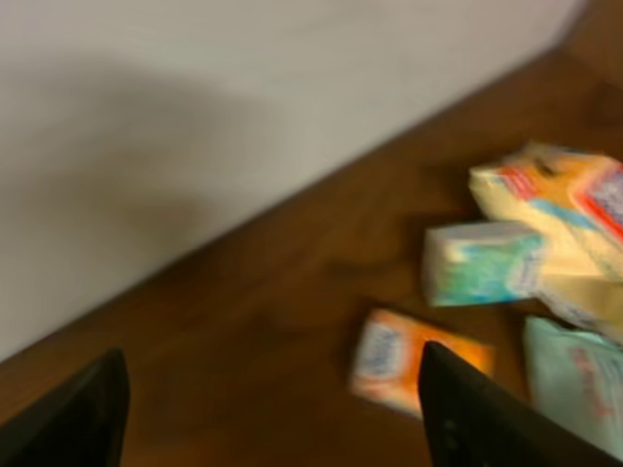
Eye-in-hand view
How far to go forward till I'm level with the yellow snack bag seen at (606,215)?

~19.6cm

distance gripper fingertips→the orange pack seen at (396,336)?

~18.9cm

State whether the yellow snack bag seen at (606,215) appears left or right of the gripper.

right

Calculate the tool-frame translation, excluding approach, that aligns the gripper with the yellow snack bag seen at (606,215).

right 23.2cm, then down 3.8cm

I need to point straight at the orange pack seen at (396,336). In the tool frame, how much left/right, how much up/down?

right 8.0cm, then down 9.8cm

